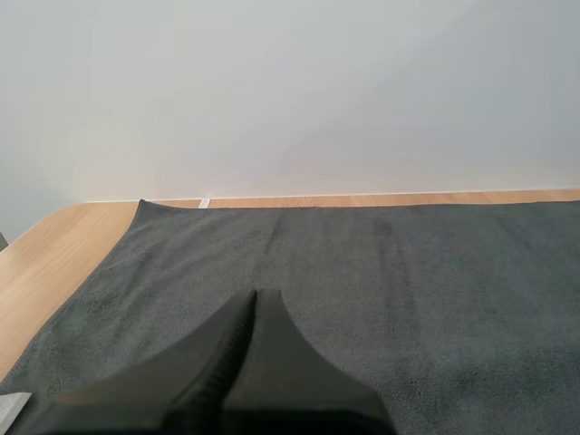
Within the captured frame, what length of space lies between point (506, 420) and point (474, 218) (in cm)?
25.9

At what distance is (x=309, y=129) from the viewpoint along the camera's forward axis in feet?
1.48

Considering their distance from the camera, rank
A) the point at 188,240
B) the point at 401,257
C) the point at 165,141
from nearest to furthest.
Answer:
the point at 401,257 → the point at 188,240 → the point at 165,141

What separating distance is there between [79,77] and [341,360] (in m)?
0.43

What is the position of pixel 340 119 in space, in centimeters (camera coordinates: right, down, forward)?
(5.7, -11.7, 44.2)

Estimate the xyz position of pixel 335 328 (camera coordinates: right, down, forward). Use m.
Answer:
(0.033, 0.093, 0.285)

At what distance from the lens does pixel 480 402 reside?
225 mm

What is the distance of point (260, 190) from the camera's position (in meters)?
0.50

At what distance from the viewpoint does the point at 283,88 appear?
0.42m

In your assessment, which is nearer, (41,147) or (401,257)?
(401,257)

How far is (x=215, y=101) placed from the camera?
1.422ft

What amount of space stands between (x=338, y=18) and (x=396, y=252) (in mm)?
260

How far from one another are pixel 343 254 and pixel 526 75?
0.991 ft

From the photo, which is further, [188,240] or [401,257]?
[188,240]

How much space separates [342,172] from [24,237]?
0.41 metres

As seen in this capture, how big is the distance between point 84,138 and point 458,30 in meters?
0.47

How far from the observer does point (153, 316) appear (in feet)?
1.01

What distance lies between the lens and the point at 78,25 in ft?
1.29

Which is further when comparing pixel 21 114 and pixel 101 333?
pixel 21 114

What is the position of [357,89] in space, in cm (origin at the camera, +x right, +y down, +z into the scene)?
(7.5, -14.8, 42.2)

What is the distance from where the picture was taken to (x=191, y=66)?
16.25 inches

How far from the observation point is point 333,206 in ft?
1.55

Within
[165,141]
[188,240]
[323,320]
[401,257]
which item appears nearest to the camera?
[323,320]
